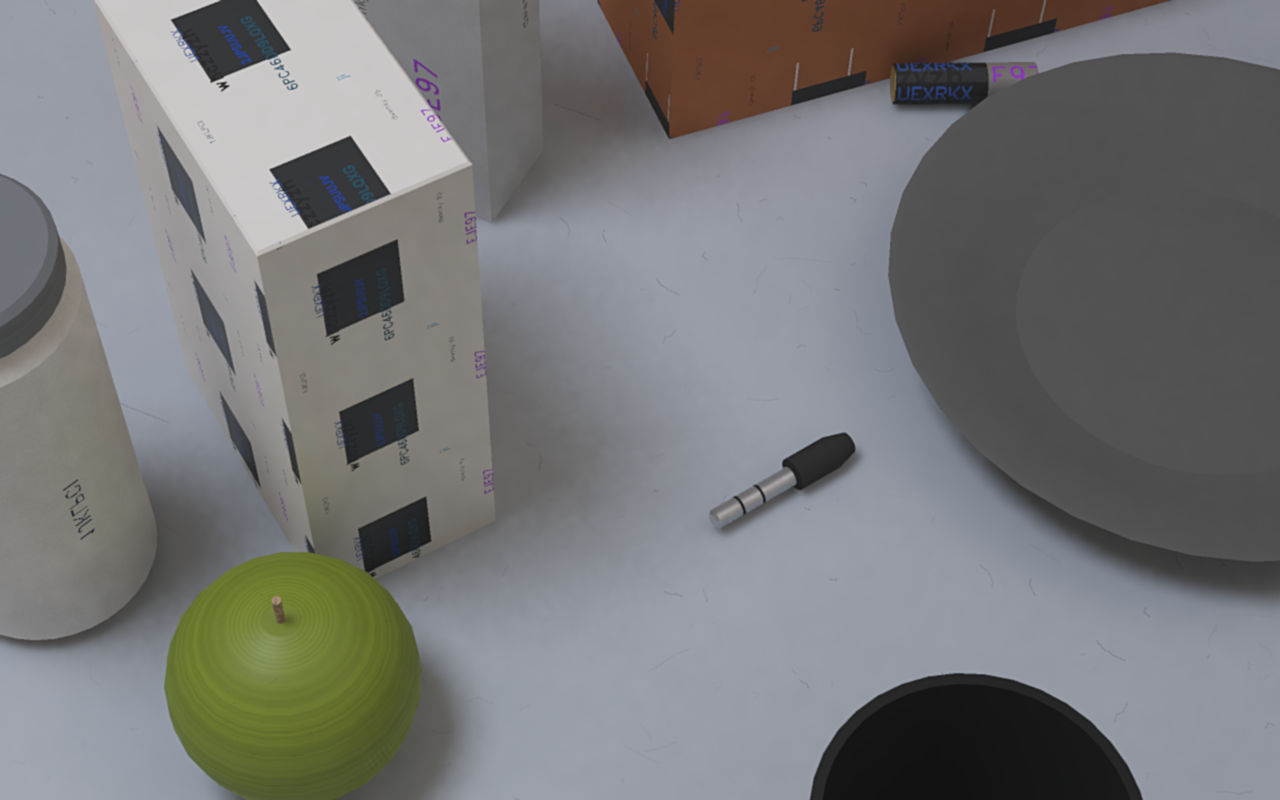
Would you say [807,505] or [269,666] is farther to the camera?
[807,505]

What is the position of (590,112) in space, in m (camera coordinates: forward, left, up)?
(0.770, 0.017, 0.100)

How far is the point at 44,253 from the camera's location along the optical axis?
1.779 ft

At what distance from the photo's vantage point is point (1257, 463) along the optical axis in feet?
2.245

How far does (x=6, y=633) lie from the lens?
63.7cm

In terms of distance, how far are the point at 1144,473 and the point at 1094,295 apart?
0.235ft

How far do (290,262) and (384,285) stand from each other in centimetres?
3.3

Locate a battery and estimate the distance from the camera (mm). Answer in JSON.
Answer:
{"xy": [954, 81], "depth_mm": 764}

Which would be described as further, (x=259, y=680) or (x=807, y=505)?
(x=807, y=505)

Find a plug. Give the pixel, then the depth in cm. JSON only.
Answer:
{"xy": [788, 477], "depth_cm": 67.3}

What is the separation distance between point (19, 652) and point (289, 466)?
10.8 cm

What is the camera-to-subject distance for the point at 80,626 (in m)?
0.638

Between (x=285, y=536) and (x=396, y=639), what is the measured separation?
0.089 meters

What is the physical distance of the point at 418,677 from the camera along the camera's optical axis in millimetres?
600

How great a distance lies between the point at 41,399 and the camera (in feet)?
1.826

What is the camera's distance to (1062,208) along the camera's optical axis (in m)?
0.741

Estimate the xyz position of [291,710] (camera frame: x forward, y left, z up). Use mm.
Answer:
(570, 90, -80)

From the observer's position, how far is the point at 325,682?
573mm

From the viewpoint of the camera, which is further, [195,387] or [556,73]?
[556,73]
